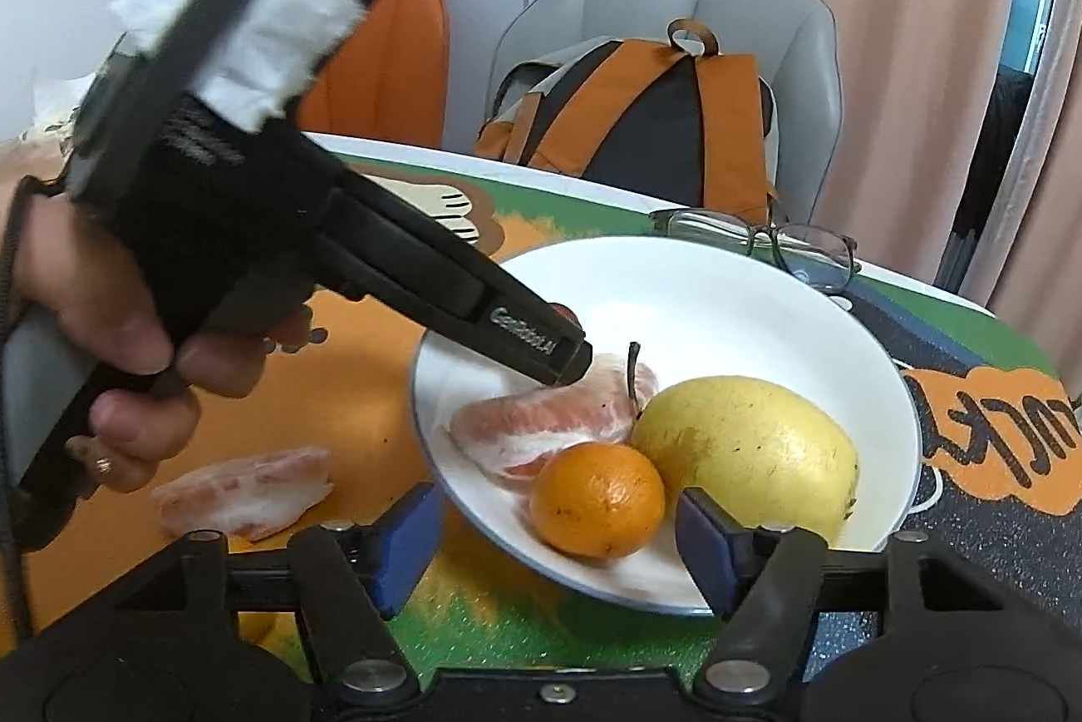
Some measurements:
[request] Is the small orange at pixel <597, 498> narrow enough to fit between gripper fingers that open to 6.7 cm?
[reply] yes
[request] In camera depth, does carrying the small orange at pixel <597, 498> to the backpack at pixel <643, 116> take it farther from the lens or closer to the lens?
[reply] farther
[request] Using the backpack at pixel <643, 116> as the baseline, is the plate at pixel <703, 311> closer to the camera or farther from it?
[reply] closer
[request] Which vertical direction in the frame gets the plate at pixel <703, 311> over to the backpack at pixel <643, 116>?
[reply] up
